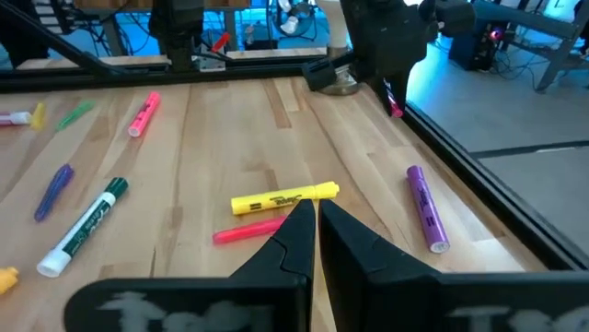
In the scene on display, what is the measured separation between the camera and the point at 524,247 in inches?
11.57

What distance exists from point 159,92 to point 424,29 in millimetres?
463

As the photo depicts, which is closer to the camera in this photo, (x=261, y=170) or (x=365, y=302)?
(x=365, y=302)

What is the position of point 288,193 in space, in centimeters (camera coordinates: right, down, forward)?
(-0.5, 3.2, 32.8)

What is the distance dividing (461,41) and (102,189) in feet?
11.907

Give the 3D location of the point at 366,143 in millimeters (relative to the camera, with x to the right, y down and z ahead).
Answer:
(108, -29, 436)

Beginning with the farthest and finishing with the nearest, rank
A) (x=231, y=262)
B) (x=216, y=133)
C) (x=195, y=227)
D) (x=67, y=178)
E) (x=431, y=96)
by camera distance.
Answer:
(x=431, y=96), (x=216, y=133), (x=67, y=178), (x=195, y=227), (x=231, y=262)

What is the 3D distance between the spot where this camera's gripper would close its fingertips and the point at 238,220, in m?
0.221

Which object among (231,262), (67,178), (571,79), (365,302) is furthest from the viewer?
(571,79)

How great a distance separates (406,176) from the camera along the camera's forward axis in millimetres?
378

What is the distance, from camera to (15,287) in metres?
0.250

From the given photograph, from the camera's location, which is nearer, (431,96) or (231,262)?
(231,262)

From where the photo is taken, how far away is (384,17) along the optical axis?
0.296 m

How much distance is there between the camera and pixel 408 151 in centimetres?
42.3

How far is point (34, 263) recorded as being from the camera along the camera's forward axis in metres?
0.269

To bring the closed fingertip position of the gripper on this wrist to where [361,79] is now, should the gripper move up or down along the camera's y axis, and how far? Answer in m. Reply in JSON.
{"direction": "up", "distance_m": 0.113}

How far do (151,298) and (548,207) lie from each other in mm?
2017

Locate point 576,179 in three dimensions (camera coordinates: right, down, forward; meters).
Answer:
(1.632, 0.092, 1.703)

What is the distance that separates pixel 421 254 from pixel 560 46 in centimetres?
329.5

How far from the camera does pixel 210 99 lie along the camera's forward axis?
1.781 ft

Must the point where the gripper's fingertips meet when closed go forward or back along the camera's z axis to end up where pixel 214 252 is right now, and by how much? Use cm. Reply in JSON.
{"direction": "forward", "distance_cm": 17.4}

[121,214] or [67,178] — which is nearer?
[121,214]

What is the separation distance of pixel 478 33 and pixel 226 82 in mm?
3178

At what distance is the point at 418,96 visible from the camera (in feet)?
8.402

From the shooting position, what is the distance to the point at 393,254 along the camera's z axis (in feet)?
0.220

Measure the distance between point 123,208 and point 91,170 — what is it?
0.311ft

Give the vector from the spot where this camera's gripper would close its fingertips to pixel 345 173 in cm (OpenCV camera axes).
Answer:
(5.6, -0.5, 27.2)
